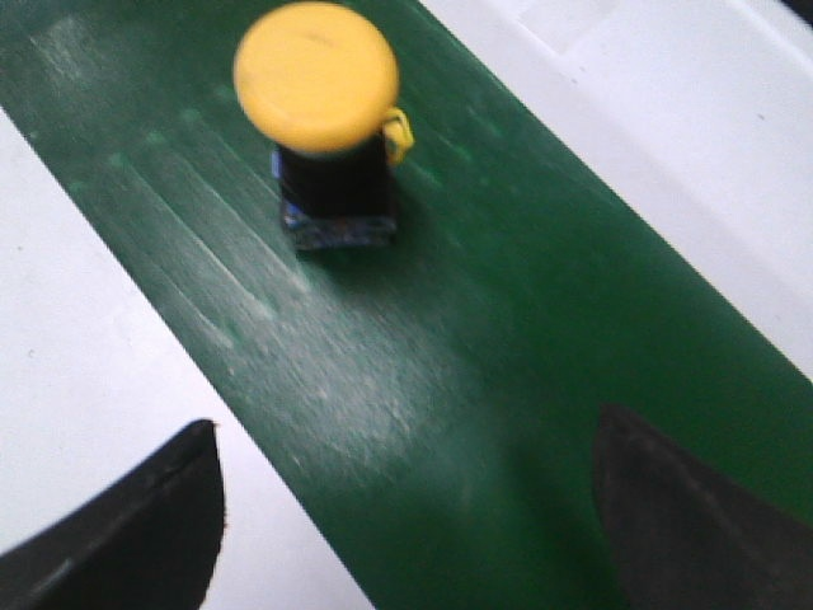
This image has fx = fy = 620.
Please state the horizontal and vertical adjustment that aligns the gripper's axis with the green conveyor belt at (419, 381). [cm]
0.2 centimetres to the right, then 2.6 centimetres down

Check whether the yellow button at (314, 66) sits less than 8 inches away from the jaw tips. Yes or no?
yes

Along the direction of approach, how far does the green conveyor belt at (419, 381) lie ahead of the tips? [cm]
7.7 centimetres

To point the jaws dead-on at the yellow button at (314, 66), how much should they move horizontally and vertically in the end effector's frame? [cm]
2.4 centimetres to the left, then 6.8 centimetres up

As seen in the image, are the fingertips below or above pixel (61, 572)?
above

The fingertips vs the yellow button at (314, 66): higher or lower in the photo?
lower

